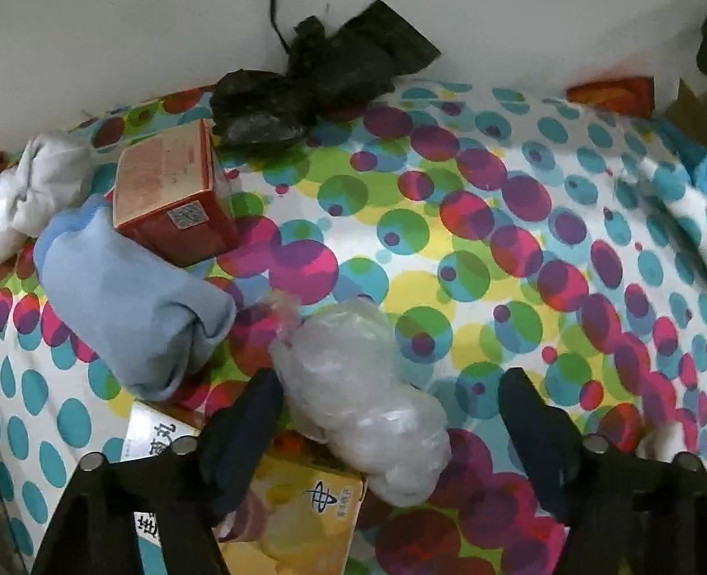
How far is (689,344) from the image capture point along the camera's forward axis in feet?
0.45

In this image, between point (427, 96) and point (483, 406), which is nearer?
point (483, 406)

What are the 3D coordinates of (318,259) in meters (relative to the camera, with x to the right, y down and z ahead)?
(-0.015, -0.012, 0.155)

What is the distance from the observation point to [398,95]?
0.20 meters

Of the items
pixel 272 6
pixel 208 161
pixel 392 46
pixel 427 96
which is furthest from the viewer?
pixel 427 96

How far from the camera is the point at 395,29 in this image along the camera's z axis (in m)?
0.17

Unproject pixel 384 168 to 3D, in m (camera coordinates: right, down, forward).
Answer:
(0.015, -0.060, 0.174)

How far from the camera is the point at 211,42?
0.17 metres

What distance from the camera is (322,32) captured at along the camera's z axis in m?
0.16

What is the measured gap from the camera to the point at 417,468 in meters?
0.10

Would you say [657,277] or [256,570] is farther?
[657,277]

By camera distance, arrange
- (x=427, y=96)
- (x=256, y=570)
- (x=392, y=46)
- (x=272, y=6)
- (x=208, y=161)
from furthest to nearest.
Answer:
(x=427, y=96), (x=392, y=46), (x=272, y=6), (x=208, y=161), (x=256, y=570)

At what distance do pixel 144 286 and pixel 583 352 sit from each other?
181 mm

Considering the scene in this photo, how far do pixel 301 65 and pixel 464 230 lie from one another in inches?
4.98

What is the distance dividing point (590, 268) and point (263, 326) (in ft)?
0.53

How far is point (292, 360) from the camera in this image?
4.11 inches

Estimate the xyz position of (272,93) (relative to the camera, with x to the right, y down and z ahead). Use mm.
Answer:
(-42, -94, 153)

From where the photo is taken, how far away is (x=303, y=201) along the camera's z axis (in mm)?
166

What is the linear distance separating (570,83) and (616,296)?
0.17 m

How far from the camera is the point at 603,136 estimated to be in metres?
0.19

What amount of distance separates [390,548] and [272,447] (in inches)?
2.43

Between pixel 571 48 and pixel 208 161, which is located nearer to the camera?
pixel 208 161

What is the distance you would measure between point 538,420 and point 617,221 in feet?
0.52
